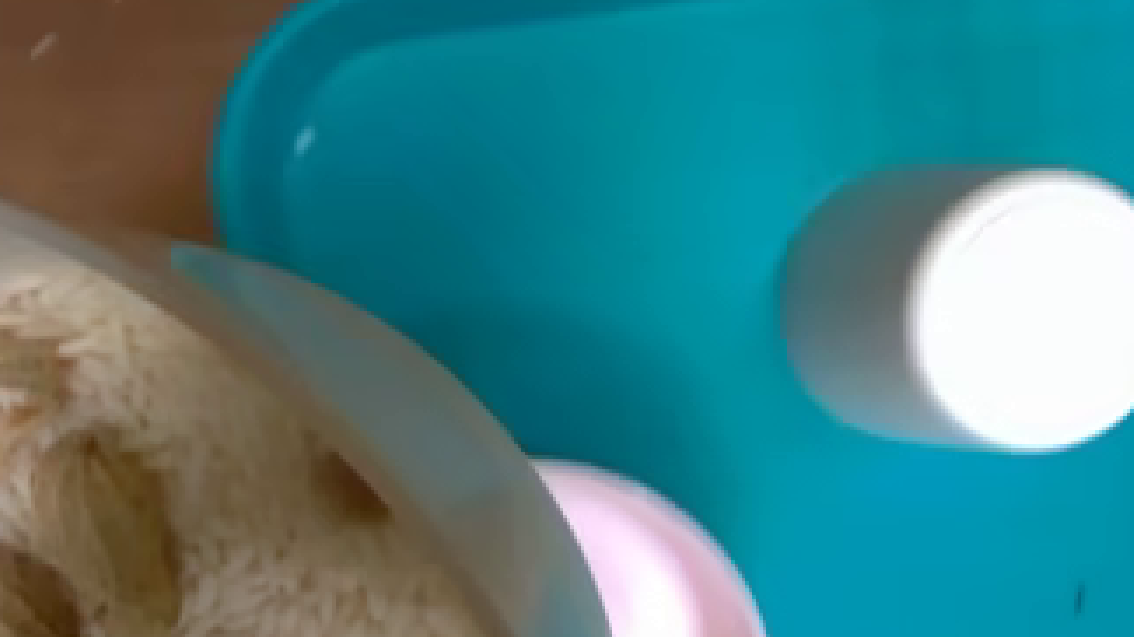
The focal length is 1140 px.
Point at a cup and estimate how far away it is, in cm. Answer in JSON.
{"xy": [981, 295], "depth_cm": 22.4}
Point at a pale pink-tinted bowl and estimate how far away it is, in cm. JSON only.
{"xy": [670, 586], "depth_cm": 28.8}
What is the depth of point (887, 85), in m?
0.30
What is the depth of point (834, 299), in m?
0.27
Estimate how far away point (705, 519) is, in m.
0.32
